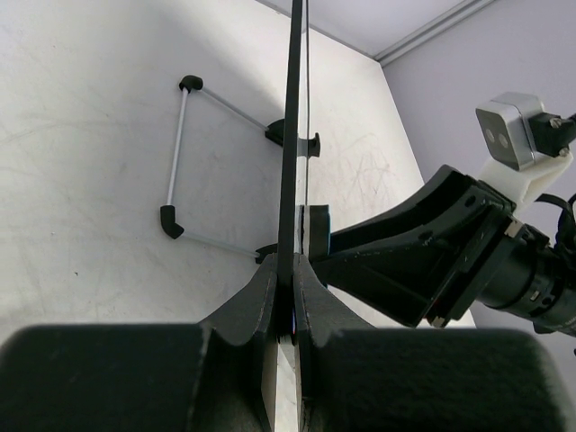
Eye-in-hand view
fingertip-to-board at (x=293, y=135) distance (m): 0.053
